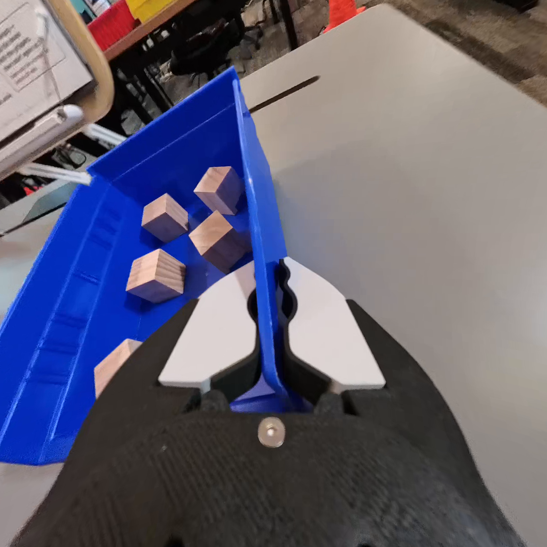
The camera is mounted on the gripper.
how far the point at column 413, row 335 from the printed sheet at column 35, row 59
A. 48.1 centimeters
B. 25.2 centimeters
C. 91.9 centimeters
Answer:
A.
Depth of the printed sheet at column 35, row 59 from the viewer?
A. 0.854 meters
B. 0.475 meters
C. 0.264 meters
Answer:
C.
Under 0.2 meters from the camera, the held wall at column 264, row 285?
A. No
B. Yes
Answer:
B.
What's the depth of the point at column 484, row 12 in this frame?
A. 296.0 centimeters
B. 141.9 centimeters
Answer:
B.
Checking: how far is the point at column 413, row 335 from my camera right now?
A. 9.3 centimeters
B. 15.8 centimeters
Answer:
B.
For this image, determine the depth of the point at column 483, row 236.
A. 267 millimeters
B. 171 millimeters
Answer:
B.
